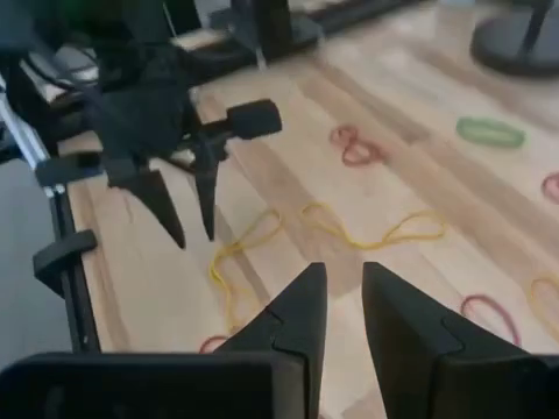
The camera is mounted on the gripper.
Prompt: The spot at pixel (347, 143) — depth? Tell me briefly.
Response: The spot at pixel (347, 143) sits 44.1 centimeters from the camera.

Prompt: how much further back is the spot at pixel (483, 133) compared to the spot at pixel (510, 197)
Answer in a sentence.
Response: The spot at pixel (483, 133) is farther from the camera than the spot at pixel (510, 197) by 6.2 centimeters.

Prompt: Depth reading at the spot at pixel (436, 305)? Answer in a sentence.
Response: Seen from the camera, the spot at pixel (436, 305) lies at a depth of 7.5 centimeters.

Prompt: Which has the larger depth value, the spot at pixel (426, 111) or the spot at pixel (367, 215)? Answer in a sentence.
Response: Seen from the camera, of the spot at pixel (426, 111) and the spot at pixel (367, 215) the further one is the spot at pixel (426, 111).

Prompt: Checking: how far is the spot at pixel (510, 197) from the spot at pixel (483, 133)? Answer in a sentence.
Response: Going straight from the spot at pixel (510, 197) to the spot at pixel (483, 133) covers 9.8 centimeters.

Prompt: Kindly provide the distance between the spot at pixel (347, 143) and the spot at pixel (426, 111). Answer in a sentence.
Response: Between the spot at pixel (347, 143) and the spot at pixel (426, 111), the distance is 11.4 centimeters.

